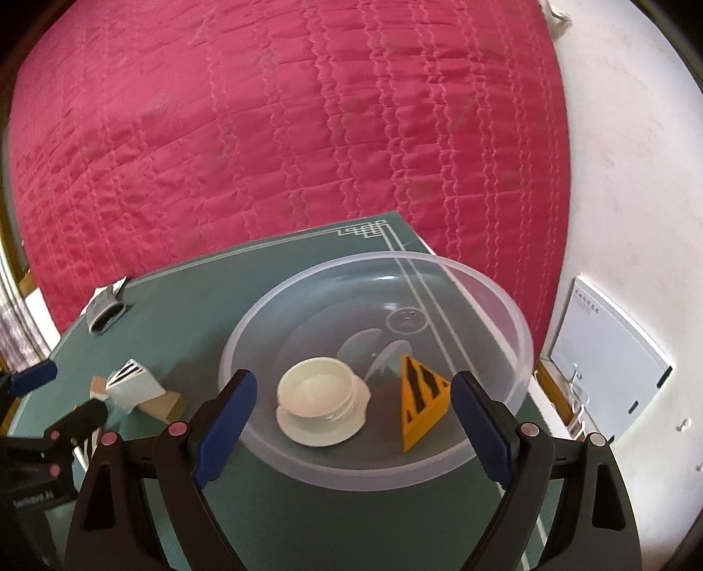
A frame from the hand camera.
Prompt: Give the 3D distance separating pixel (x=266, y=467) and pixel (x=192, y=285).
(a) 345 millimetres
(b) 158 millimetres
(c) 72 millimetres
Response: a

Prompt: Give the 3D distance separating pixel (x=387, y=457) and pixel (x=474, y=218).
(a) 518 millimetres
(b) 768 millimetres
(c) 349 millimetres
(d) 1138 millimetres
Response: a

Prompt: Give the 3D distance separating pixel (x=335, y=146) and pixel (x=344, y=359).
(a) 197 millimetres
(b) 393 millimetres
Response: b

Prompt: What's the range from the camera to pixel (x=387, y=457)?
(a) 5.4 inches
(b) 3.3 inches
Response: a

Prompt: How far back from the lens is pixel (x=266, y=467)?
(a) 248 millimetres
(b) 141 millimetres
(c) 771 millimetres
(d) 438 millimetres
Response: b

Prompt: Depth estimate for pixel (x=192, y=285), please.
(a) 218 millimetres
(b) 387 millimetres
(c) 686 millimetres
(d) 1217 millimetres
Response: b

